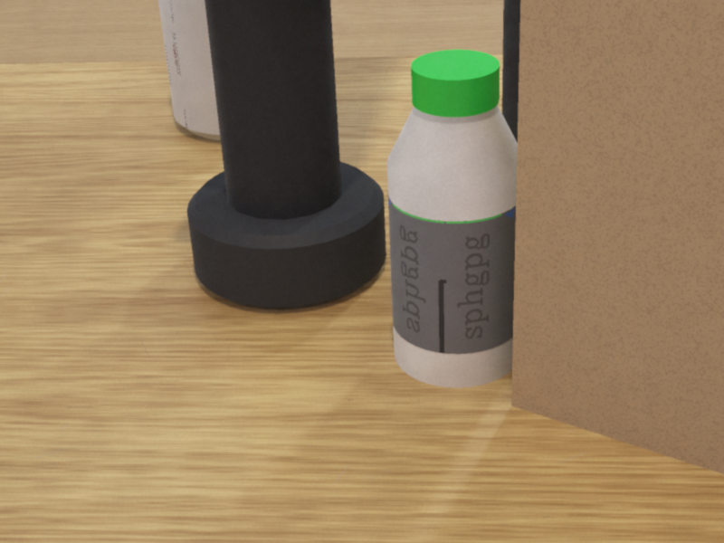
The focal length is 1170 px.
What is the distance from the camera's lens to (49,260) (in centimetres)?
53.2

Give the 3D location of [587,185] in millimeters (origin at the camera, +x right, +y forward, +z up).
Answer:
(70, 363, 27)

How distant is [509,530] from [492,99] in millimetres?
141

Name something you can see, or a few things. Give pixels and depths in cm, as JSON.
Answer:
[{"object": "bottle", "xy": [453, 223], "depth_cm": 39.8}]

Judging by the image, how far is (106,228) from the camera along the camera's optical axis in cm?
55.7

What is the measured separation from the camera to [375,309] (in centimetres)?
48.2

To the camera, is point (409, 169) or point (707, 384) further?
point (409, 169)

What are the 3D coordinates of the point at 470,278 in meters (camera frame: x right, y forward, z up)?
(0.038, 0.409, -0.002)

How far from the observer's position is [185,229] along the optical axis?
1.813ft

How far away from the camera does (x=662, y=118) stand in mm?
339

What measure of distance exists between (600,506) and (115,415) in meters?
0.18

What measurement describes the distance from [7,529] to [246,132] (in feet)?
0.58

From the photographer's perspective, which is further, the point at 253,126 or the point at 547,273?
the point at 253,126

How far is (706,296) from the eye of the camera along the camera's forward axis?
358mm

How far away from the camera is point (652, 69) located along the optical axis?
334 mm

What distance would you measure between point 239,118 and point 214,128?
174 millimetres

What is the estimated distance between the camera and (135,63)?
29.86 inches

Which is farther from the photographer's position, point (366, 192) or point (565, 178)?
point (366, 192)
